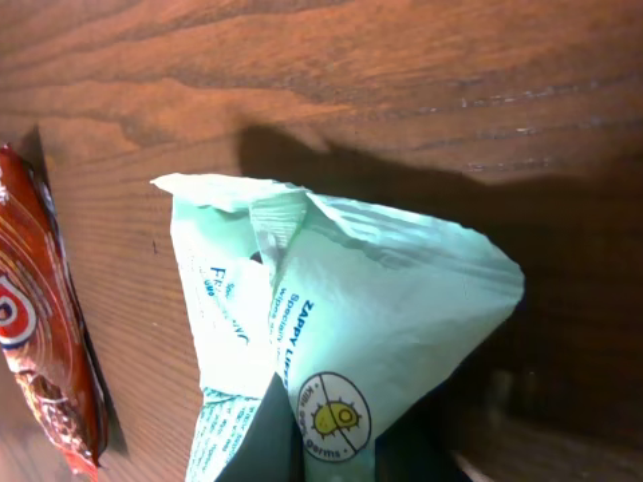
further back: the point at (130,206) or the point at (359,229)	the point at (130,206)
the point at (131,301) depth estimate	178 mm
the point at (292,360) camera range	71 mm
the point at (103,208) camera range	182 mm
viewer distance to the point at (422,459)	56 mm
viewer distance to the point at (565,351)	70 mm
